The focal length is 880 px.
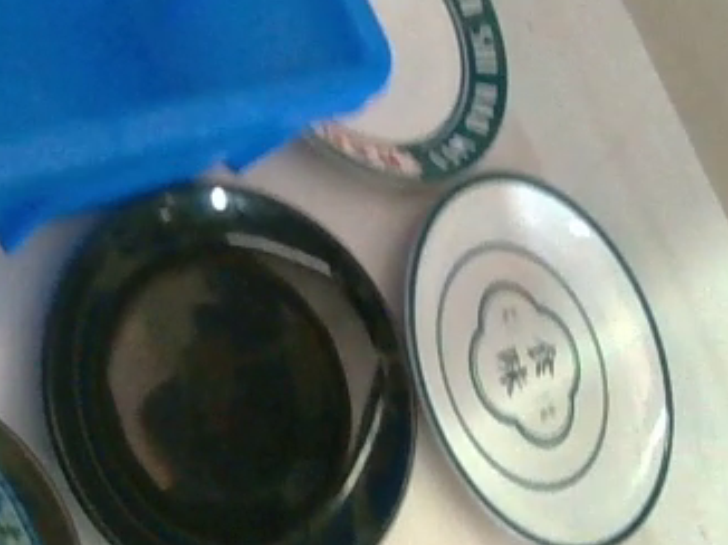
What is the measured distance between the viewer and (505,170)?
1.525 ft

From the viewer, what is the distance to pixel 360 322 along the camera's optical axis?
1.135 feet

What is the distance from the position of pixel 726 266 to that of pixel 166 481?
1.405ft

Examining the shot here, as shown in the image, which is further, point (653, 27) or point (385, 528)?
point (653, 27)

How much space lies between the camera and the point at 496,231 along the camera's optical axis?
1.414 ft

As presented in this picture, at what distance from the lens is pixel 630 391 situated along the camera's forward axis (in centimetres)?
45.8

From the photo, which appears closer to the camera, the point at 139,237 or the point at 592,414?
the point at 139,237

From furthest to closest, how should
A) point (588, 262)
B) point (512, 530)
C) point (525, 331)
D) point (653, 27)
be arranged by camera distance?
1. point (653, 27)
2. point (588, 262)
3. point (525, 331)
4. point (512, 530)

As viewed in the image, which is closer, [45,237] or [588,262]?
[45,237]

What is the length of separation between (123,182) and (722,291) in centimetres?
42.2

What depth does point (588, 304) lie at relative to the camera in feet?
1.515

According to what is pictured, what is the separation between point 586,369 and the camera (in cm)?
44.5

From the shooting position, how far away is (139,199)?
0.299 m

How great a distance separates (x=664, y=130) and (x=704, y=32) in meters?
0.122

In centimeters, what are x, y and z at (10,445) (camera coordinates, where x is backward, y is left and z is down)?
(-24.4, 10.2, 5.0)

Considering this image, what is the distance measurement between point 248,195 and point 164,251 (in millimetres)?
42

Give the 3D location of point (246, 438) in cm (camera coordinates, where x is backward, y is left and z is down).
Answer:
(-30.7, 4.2, 5.9)

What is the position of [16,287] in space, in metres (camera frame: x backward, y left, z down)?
(-0.277, 0.113, 0.005)

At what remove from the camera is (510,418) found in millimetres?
400

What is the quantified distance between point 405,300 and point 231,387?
90mm

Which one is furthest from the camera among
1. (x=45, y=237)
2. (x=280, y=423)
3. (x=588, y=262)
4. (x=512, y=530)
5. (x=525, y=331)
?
(x=588, y=262)

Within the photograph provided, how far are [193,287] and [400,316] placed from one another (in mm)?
106

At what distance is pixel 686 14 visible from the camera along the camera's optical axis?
2.180 ft
